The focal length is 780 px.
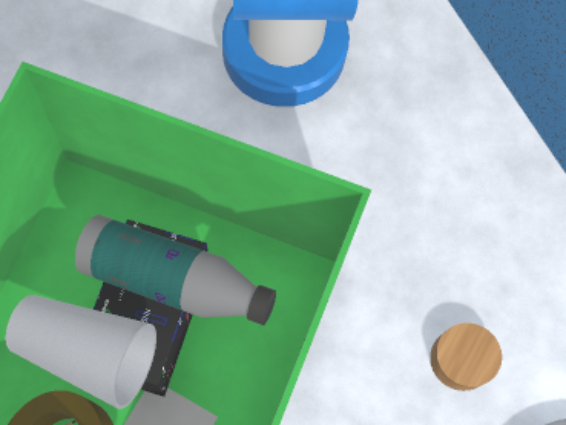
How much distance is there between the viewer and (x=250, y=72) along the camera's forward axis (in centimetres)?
80.1

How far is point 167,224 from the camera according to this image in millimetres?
770

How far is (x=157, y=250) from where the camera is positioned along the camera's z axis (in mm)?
621

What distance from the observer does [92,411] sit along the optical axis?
630 millimetres

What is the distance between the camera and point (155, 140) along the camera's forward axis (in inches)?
26.22

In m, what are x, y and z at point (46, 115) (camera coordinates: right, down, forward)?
(-0.215, -0.087, 0.705)

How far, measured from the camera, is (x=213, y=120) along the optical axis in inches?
32.23

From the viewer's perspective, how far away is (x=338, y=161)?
0.81 m

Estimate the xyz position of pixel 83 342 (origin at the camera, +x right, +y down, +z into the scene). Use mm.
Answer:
(-154, 100, 583)

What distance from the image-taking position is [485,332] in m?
0.73

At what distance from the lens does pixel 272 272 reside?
2.488 ft
